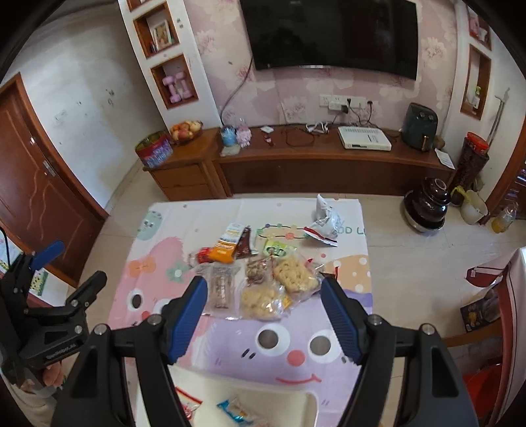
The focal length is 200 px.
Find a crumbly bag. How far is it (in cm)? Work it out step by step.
Pixel: (300, 280)
Edge pixels: (284, 285), (306, 266)
Apparent size = sqrt((306 - 284)^2 + (285 - 266)^2) = 29 px
Actual size ≈ 5.6 cm
Depth = focal length * actual size / apparent size = 200 * 5.6 / 29 = 38.6 cm
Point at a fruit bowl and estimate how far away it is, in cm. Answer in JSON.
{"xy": [187, 131], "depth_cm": 117.7}
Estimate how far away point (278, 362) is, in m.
0.314
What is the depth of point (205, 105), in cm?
119.6
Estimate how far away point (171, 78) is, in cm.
103.1
